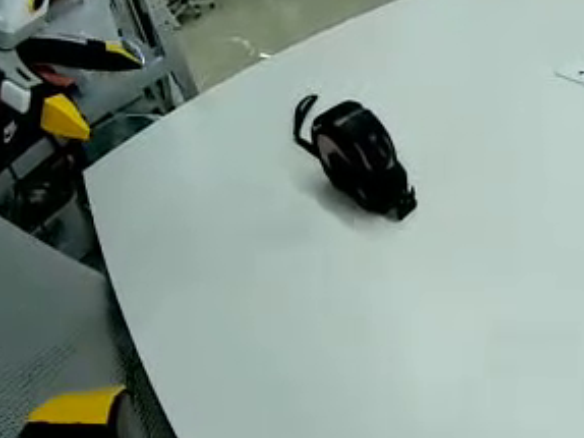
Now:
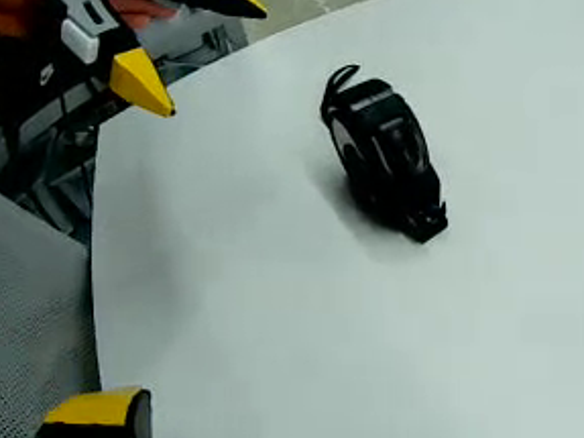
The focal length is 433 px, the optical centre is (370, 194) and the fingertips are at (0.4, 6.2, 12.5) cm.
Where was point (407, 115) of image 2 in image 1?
[377, 124]
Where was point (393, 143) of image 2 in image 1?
[371, 145]
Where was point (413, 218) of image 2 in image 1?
[391, 202]
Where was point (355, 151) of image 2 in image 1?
[340, 156]
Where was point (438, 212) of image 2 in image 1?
[408, 196]
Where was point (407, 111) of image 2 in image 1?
[377, 121]
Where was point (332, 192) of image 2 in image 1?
[319, 193]
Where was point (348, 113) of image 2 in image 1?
[333, 128]
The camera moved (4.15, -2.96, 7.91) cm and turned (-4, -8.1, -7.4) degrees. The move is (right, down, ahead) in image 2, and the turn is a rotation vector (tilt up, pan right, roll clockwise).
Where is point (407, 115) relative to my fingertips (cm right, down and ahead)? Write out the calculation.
Match in image 1: (377, 124)
Lens distortion: small
Without the rotation = (377, 124) rotated by (4, 8.1, 7.4) degrees = (450, 97)
Disparity in x = 450 - 407 = 43 px
Pixels from centre = 450 - 370 = 80 px
Depth = (focal length * move right - pixels from centre * move ahead) / disparity = (433 * 4.15 - 80 * 7.91) / 43 = (1796.95 - 632.8) / 43 = 1164.15 / 43 = 27.1 cm
Right of the camera ~ 2.4 cm
Down from the camera ~ -5.1 cm
From the fingertips = (right, down, depth) - fingertips = (2.4, -5.1, 27.1) - (0.4, 6.2, 12.5) = (2.0, -11.3, 14.6) cm
Would closing now pinch that exact spot? no
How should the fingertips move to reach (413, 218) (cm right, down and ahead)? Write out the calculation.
Match in image 1: (391, 202)
Lens distortion: small
Without the rotation = (391, 202) rotated by (4, 8.1, 7.4) degrees = (454, 178)
Disparity in x = 454 - 413 = 41 px
Pixels from centre = 454 - 370 = 84 px
Depth = (focal length * move right - pixels from centre * move ahead) / disparity = (433 * 4.15 - 84 * 7.91) / 41 = (1796.95 - 664.44) / 41 = 1132.51 / 41 = 27.6 cm
Right of the camera = (x - centre x) * depth / focal length = (413 - 370) * 27.6 / 433 = 2.7 cm
Down from the camera = (y - centre y) * depth / focal length = (218 - 194) * 27.6 / 433 = 1.5 cm
From the fingertips = (right, down, depth) - fingertips = (2.7, 1.5, 27.6) - (0.4, 6.2, 12.5) = (2.3, -4.7, 15.1) cm
Would closing now pinch that exact spot? no
